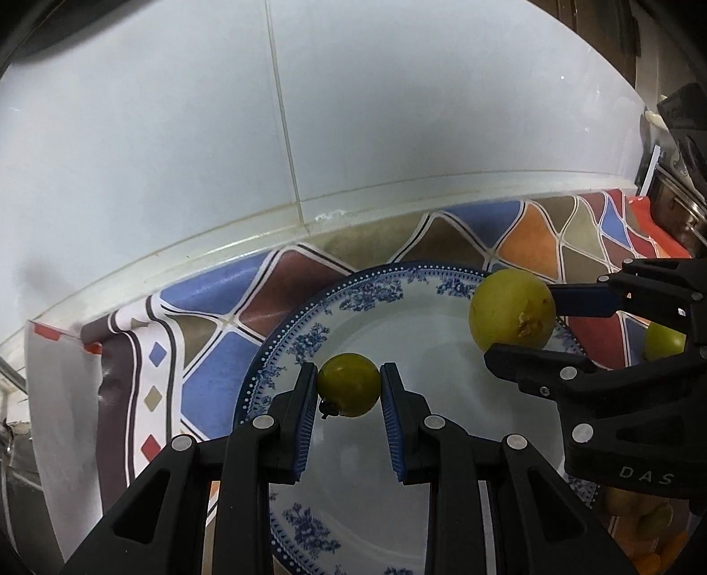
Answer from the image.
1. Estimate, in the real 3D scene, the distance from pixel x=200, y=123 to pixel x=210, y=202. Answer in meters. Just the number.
0.053
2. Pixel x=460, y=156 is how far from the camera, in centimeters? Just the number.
19.3
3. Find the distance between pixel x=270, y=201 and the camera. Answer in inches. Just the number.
6.7
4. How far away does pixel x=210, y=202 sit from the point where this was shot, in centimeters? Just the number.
15.3
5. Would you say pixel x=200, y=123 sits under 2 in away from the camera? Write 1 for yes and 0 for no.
0
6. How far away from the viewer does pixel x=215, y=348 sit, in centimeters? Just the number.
16.9
